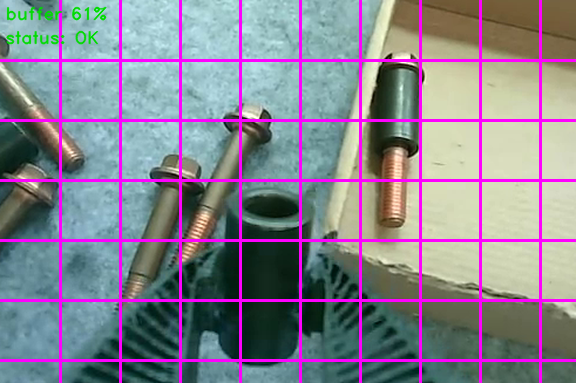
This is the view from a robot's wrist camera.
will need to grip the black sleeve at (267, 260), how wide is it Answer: 1.9 cm
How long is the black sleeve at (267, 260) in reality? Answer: 3.9 cm
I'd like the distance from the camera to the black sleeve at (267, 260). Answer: 11.0 cm
